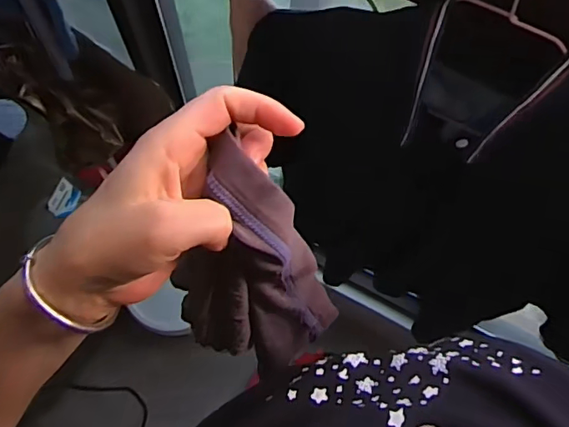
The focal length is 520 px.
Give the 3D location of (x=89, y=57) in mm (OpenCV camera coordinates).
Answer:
(-310, -249, 833)

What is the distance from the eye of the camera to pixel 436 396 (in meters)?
0.309

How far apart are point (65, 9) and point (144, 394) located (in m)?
1.312

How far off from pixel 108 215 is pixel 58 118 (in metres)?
0.720

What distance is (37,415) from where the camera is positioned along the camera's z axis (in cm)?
146.2

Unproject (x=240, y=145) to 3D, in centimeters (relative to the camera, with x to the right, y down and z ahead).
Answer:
(-2.2, -3.4, 26.5)

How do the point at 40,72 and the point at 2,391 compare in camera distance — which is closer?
the point at 2,391

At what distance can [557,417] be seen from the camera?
0.257 metres

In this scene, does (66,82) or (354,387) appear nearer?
(354,387)

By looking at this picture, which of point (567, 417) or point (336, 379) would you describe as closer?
point (567, 417)

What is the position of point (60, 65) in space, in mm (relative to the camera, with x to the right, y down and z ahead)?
(-356, -235, 830)

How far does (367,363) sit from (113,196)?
0.218 meters

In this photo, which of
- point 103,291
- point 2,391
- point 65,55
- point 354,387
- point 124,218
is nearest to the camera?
point 124,218

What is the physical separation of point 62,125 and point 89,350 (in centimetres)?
95.3

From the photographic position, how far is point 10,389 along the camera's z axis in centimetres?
29.2

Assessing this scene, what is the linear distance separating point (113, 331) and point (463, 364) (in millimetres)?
1486

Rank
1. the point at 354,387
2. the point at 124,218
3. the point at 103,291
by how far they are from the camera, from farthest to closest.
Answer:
the point at 354,387 → the point at 103,291 → the point at 124,218

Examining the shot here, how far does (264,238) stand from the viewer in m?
0.270

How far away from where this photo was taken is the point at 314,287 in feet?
1.310

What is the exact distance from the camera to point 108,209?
232 mm

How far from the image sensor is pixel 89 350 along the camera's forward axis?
1.603m

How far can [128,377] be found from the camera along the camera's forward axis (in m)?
1.690

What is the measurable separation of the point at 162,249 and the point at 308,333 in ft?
0.798
